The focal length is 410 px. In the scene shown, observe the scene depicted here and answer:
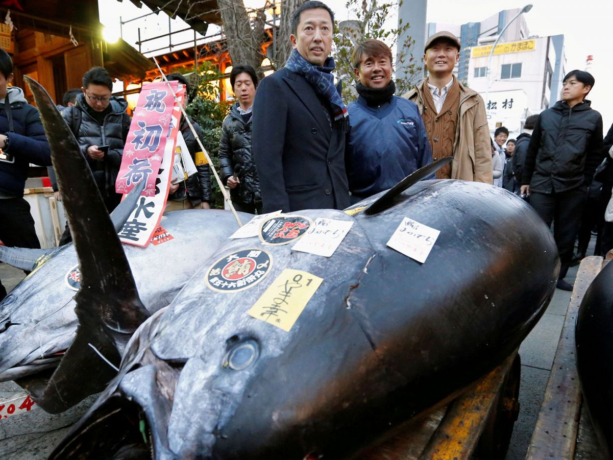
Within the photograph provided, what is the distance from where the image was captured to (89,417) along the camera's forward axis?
37.7 inches

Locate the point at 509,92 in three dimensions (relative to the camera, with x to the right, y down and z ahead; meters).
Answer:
(16.35, -11.08, 32.37)

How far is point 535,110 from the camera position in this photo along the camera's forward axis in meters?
44.5

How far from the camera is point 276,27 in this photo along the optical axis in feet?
22.4

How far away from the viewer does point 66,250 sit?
1.97 metres

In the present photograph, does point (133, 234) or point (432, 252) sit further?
point (133, 234)

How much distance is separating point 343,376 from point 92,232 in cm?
77

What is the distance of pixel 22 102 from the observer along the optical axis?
11.2 ft

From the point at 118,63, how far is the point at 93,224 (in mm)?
12297

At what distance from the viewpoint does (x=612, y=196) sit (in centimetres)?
402

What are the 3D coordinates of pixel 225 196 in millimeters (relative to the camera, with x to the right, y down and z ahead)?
(-411, -171, 2064)

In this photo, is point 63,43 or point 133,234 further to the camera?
point 63,43

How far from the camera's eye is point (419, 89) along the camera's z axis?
351cm

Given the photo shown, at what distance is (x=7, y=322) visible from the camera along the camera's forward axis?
167cm

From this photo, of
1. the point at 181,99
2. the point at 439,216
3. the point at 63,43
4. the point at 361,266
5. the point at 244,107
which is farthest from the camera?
the point at 63,43

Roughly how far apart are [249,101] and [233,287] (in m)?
3.76

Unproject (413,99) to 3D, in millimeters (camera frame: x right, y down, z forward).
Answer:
(952, -1160, 3599)

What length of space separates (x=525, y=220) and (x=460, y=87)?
2.23 meters

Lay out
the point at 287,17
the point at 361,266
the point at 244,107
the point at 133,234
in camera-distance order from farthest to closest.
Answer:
the point at 287,17, the point at 244,107, the point at 133,234, the point at 361,266

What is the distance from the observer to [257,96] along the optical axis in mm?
2424

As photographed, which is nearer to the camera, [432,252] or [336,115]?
[432,252]

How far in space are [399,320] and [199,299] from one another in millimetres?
542

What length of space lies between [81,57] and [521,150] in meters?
9.83
